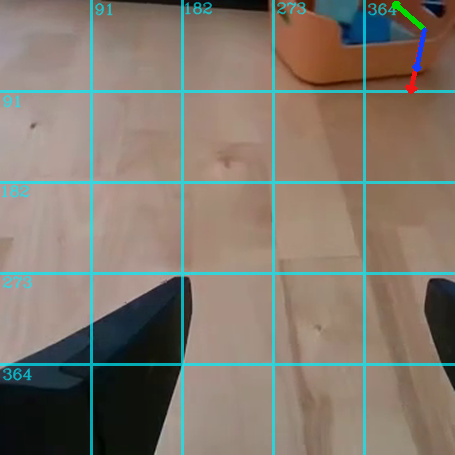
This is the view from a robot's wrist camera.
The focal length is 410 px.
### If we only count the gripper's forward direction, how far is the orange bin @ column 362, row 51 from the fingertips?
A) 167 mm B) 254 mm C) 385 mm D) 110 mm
B

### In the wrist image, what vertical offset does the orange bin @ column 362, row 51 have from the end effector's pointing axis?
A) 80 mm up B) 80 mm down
A

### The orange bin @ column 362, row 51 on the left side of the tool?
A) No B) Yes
A

